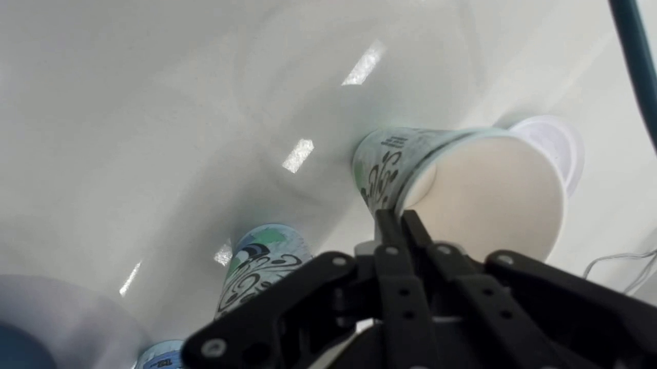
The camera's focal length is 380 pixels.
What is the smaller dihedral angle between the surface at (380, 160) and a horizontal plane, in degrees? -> 82
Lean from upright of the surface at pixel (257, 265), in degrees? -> 8
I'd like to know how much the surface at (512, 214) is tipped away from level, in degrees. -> 73
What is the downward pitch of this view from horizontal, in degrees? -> 67
